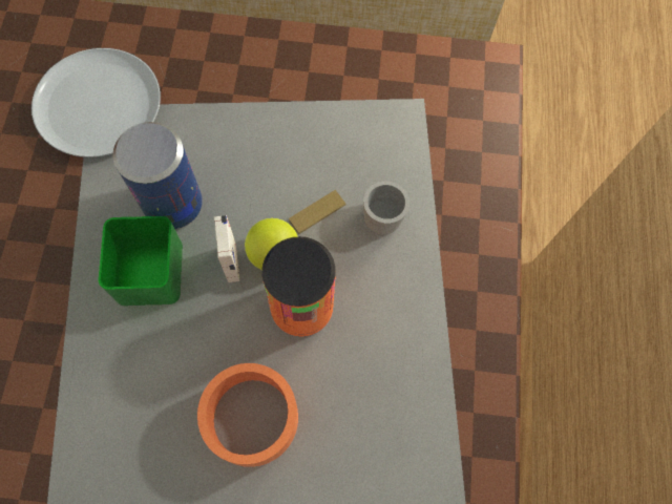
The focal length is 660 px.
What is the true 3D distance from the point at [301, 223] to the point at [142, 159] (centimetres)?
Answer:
18.9
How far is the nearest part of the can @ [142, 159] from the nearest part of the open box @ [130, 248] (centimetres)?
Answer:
0.7
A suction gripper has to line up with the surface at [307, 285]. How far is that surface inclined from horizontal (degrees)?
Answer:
0
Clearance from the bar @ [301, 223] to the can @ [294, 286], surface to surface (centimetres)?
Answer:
5.0
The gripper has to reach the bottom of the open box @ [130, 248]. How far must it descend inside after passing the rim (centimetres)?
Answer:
5.6
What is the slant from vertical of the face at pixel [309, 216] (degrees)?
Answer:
90
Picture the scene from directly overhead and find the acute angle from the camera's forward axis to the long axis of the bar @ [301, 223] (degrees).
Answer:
51
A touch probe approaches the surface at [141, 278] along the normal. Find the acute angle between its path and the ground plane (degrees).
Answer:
90
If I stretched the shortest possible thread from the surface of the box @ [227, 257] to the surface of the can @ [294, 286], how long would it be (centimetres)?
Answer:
3.9
